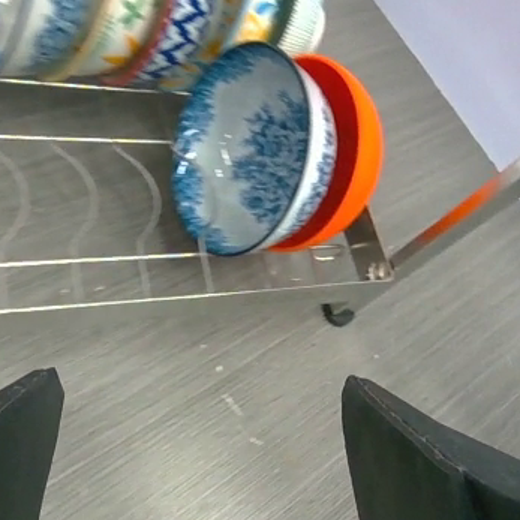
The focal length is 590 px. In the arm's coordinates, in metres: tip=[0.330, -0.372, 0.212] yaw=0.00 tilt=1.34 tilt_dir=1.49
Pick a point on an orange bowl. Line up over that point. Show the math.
Orange bowl: at (355, 174)
Going straight down, the gripper lands at: (71, 497)
Gap right in the picture: about 0.108 m
Gap up in the picture: about 0.151 m
Picture right, in the arm's axes = (cos(yaw), sin(yaw)) = (cos(0.00), sin(0.00)) = (1.000, 0.000)
Picture up, in the arm's axes = (-sin(yaw), cos(yaw)) = (0.000, 1.000)
Move = gap right * picture right + gap up * picture up = 0.108 * (1.000, 0.000) + 0.151 * (0.000, 1.000) = (0.108, 0.151) m
New position = tip + move = (0.330, -0.372) + (0.108, 0.151) = (0.438, -0.221) m
Distance to move = sqrt(0.108^2 + 0.151^2) = 0.186 m
Lined up already (within 0.02 m)? 0.186 >= 0.02, so no
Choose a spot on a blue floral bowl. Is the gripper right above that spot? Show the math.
Blue floral bowl: at (257, 123)
Going straight down, the gripper lands at: (71, 497)
Gap right in the picture: about 0.077 m
Gap up in the picture: about 0.219 m
Picture right, in the arm's axes = (cos(yaw), sin(yaw)) = (cos(0.00), sin(0.00)) = (1.000, 0.000)
Picture up, in the arm's axes = (-sin(yaw), cos(yaw)) = (0.000, 1.000)
Move = gap right * picture right + gap up * picture up = 0.077 * (1.000, 0.000) + 0.219 * (0.000, 1.000) = (0.077, 0.219) m
New position = tip + move = (0.330, -0.372) + (0.077, 0.219) = (0.407, -0.153) m
Distance to move = sqrt(0.077^2 + 0.219^2) = 0.232 m
Lined up (within 0.02 m)? 0.232 >= 0.02, so no
